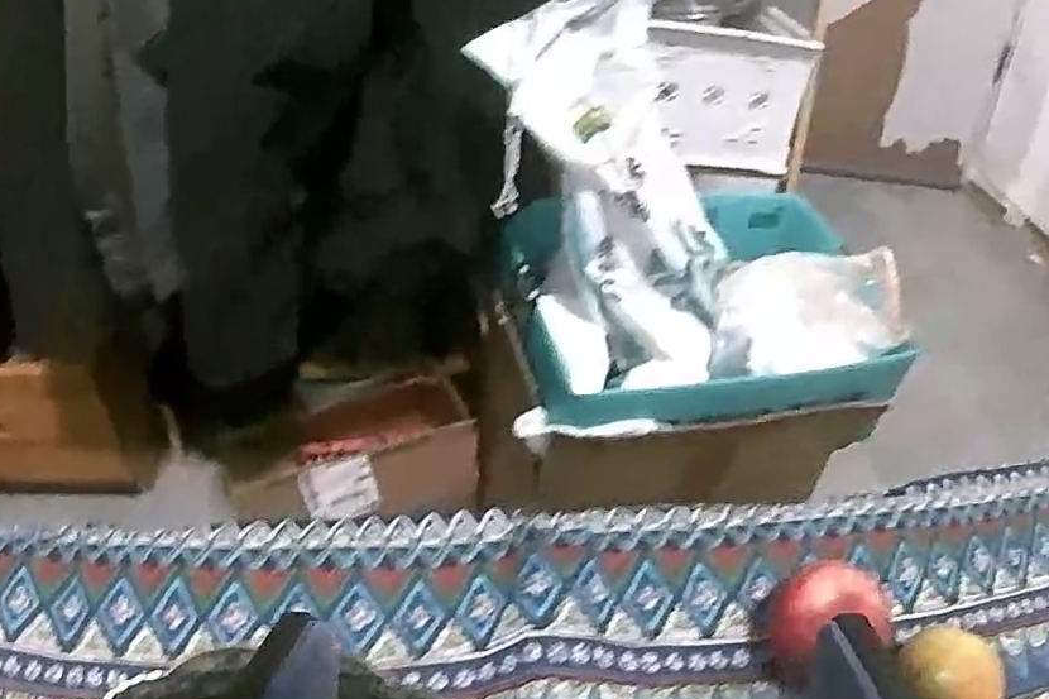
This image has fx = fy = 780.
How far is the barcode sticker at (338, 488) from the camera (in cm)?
81.1
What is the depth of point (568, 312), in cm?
69.6
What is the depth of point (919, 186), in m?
1.84
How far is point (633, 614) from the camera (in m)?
0.43
